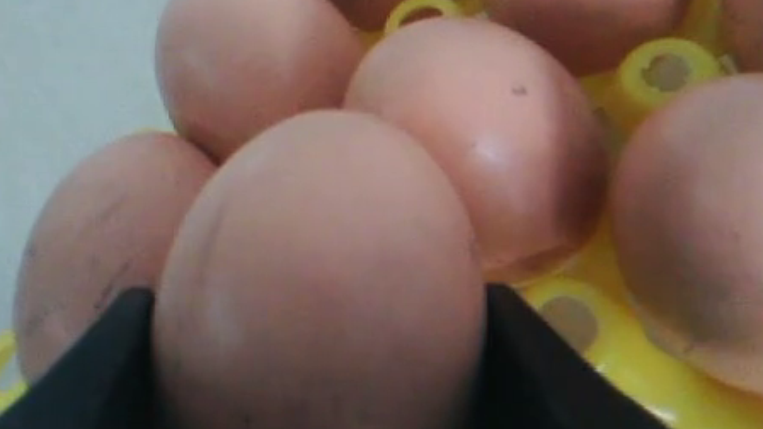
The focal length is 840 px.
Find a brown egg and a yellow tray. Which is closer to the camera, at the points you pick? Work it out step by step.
Brown egg: at (319, 337), depth ≈ 9.2 cm
Yellow tray: at (663, 67), depth ≈ 14.7 cm
Comparison: 9.2 < 14.7
Closer to the camera: brown egg
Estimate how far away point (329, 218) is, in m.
0.096
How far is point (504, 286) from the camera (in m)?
0.116
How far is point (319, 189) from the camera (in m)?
0.099
